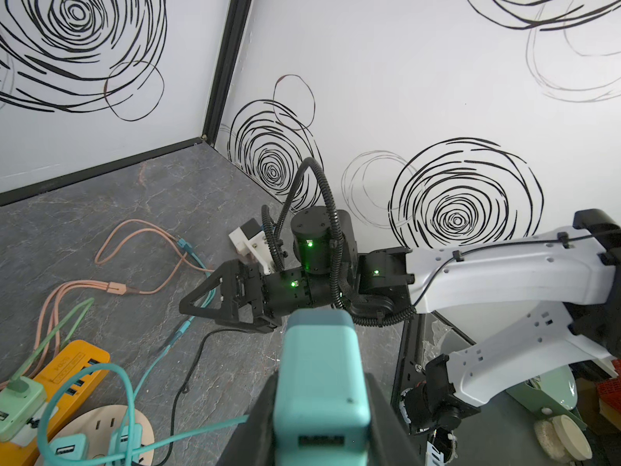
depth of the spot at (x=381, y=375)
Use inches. 20.7
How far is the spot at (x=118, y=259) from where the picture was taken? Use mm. 441
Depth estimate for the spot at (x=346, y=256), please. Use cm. 29.9
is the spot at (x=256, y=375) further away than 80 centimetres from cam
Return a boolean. false
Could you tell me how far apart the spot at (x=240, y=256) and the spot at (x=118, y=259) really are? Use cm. 20.2
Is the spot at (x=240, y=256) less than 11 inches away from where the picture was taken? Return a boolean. false
